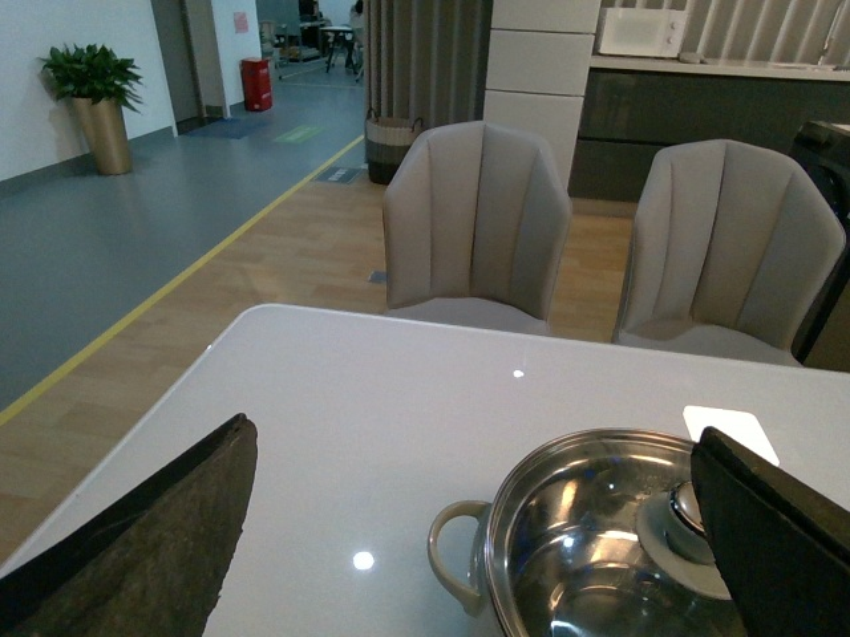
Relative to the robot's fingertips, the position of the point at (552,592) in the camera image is lower.
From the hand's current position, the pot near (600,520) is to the right.
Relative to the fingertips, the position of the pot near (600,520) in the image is lower.
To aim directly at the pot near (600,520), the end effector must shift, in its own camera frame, down.
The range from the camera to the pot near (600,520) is 16 inches.
